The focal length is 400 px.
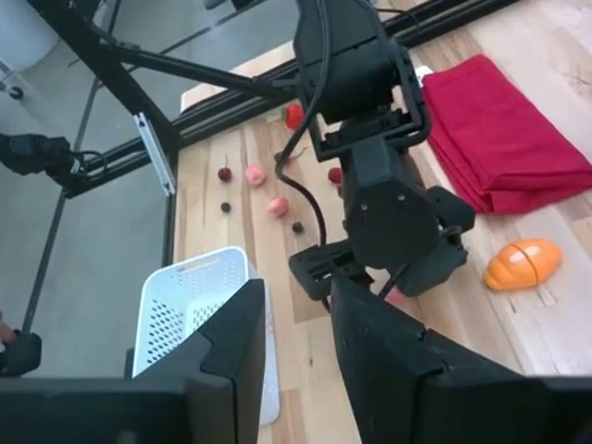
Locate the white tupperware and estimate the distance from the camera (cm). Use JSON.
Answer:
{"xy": [194, 307], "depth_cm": 55.1}

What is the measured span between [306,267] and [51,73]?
4351 mm

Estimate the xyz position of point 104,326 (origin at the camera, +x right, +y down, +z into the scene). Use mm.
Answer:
(-813, 442, 1621)

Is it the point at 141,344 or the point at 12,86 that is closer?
the point at 141,344

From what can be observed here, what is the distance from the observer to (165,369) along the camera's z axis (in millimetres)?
59

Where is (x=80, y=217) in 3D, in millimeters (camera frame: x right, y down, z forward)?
(-1194, -24, 2114)

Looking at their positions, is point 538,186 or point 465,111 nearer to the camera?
point 538,186

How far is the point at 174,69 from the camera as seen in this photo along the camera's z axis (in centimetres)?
63.5

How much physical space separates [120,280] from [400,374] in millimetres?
1874

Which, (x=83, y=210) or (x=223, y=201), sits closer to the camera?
(x=223, y=201)

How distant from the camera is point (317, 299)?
0.368m

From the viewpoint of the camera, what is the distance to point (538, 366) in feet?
1.263

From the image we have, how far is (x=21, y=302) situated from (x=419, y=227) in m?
2.243

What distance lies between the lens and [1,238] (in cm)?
231.1

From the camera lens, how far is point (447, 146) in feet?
1.771

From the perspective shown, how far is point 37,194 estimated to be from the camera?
7.948ft

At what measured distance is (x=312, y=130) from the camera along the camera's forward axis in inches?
12.46

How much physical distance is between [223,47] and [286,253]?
2.387 metres

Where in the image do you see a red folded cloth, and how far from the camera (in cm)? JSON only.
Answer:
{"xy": [506, 136], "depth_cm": 51.3}
